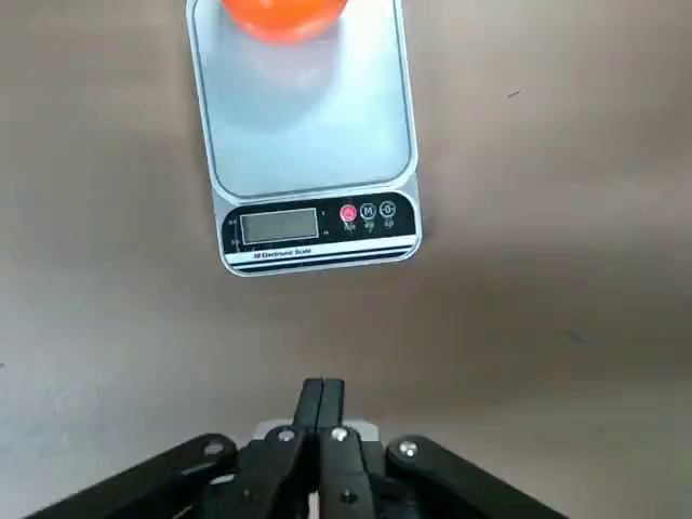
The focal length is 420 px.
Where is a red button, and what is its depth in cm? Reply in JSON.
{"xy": [349, 213], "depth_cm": 30.6}
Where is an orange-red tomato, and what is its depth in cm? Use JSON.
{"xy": [273, 21], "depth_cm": 23.2}
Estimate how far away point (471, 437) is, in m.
0.350
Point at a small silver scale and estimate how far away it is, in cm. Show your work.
Pixel: (308, 127)
Edge pixels: (204, 140), (413, 117)
Span in pixels = √((413 - 204)² + (140 - 117)²) = 210 px
Actual span ≈ 14.3 cm
Distance from the camera = focal length × actual span / span in pixels = 420 × 14.3 / 210 = 28.6 cm
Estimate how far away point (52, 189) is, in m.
0.309
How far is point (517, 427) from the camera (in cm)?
35.2
